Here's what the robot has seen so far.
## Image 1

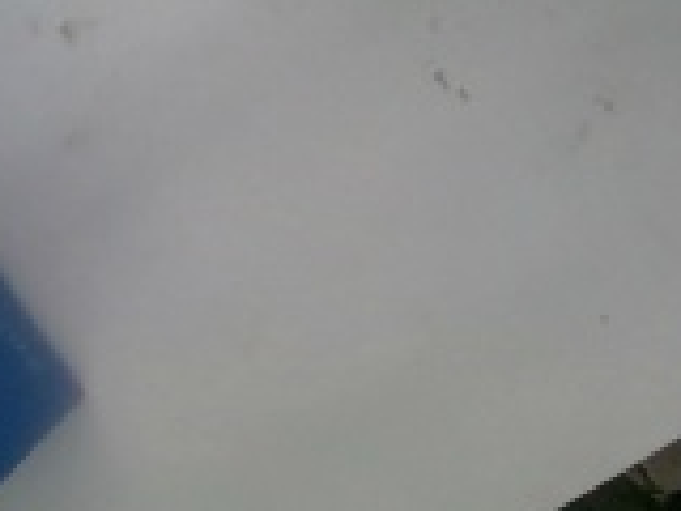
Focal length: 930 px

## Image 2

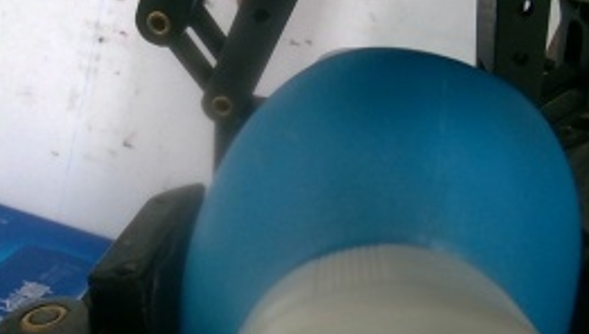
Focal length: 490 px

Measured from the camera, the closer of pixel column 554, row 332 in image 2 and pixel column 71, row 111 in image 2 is pixel column 554, row 332 in image 2.
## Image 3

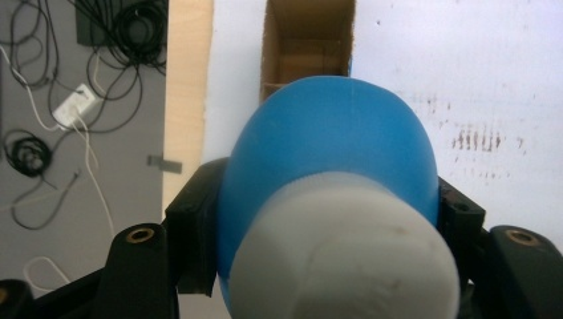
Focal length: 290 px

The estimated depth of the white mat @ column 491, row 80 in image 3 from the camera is eighteen inches.
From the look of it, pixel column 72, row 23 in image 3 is forty-eight inches from the camera.
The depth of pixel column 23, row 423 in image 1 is twelve inches.
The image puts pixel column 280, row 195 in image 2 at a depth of three inches.
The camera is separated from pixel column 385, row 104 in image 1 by fourteen inches.
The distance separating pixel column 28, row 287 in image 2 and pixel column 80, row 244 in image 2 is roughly three inches.
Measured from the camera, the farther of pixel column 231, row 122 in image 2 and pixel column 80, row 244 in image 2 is pixel column 80, row 244 in image 2.
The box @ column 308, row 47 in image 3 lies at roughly nineteen inches from the camera.
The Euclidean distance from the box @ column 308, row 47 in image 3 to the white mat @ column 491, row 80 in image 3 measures twelve inches.
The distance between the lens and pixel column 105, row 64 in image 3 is forty-eight inches.
